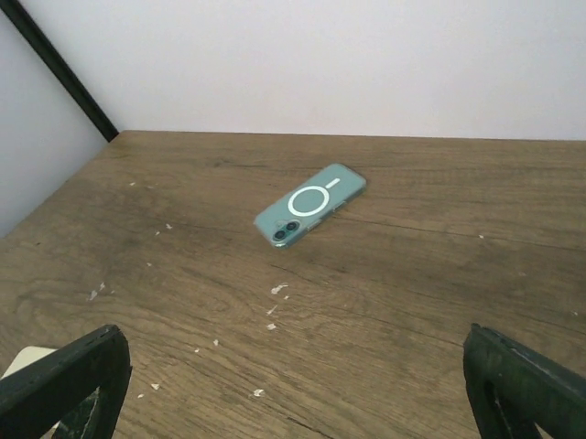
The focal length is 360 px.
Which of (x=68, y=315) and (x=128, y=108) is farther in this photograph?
(x=128, y=108)

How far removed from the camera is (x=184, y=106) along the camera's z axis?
703mm

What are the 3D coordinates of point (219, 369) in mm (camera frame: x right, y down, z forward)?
(-73, 153, 363)

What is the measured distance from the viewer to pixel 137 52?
645mm

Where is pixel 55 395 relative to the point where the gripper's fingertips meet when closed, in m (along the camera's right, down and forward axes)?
(-0.046, -0.001, -0.029)

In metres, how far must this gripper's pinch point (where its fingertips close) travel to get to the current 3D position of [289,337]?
0.281

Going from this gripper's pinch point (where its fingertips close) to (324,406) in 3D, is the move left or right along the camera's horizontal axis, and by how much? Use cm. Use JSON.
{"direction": "right", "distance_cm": 2.7}

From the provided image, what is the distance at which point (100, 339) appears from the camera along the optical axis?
0.271ft

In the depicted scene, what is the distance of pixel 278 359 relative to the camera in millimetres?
350

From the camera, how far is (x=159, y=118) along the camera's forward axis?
0.773 metres

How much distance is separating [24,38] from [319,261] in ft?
2.553

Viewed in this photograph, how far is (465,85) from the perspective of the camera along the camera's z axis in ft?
1.420

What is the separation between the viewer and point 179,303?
438 mm

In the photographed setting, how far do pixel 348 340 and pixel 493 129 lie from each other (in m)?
0.333

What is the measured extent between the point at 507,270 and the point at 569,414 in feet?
1.060

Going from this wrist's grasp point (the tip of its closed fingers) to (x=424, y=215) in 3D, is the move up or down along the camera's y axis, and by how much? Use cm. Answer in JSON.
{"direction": "up", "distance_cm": 3.9}

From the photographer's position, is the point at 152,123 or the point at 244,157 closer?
the point at 244,157

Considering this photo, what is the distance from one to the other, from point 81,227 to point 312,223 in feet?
1.427

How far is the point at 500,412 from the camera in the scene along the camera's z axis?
81 millimetres

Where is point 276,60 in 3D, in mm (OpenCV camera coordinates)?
(-21, -235, 527)

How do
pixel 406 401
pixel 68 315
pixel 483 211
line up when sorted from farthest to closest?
pixel 68 315, pixel 483 211, pixel 406 401

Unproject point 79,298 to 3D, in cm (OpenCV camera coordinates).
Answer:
(-30.0, 11.2, 50.1)

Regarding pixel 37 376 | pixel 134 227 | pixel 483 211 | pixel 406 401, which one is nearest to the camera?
pixel 37 376

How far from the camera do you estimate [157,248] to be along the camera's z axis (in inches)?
20.57

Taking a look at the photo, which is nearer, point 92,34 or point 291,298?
point 291,298

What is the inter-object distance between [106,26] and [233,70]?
261 mm

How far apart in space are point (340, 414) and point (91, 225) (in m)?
0.531
